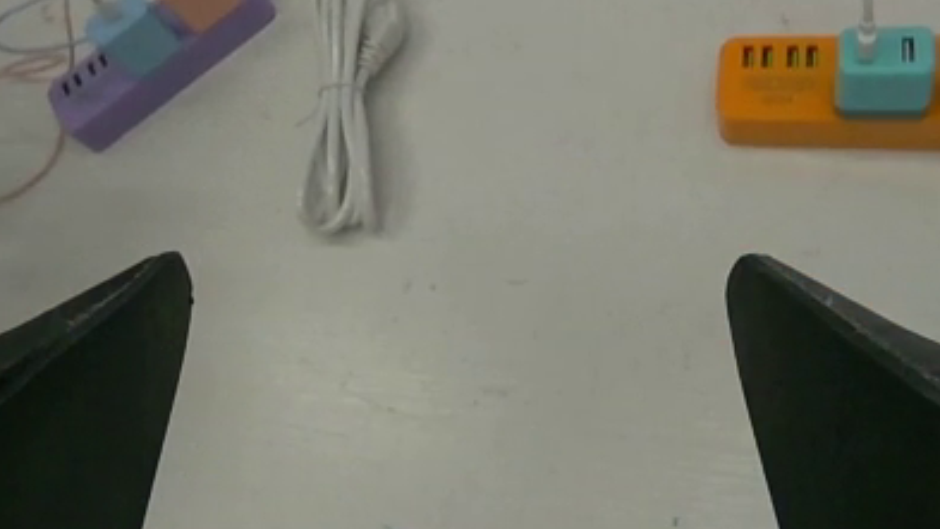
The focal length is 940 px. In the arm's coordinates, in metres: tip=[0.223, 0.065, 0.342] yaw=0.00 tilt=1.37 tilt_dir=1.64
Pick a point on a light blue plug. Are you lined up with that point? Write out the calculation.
Light blue plug: at (886, 87)
Going straight down, the gripper lands at: (694, 523)
Error right in the image ≈ 0.111 m
Error up in the image ≈ 0.173 m
Image right, in the arm's axes = (cos(yaw), sin(yaw)) = (cos(0.00), sin(0.00)) = (1.000, 0.000)
Image up, in the arm's axes = (-sin(yaw), cos(yaw)) = (0.000, 1.000)
Move = error right · image right + error up · image up = 0.111 · (1.000, 0.000) + 0.173 · (0.000, 1.000) = (0.111, 0.173) m
New position = tip + move = (0.223, 0.065) + (0.111, 0.173) = (0.334, 0.238) m
Distance to move = √(0.111² + 0.173²) = 0.206 m
Lined up (within 0.02 m)? 0.206 ≥ 0.02, so no
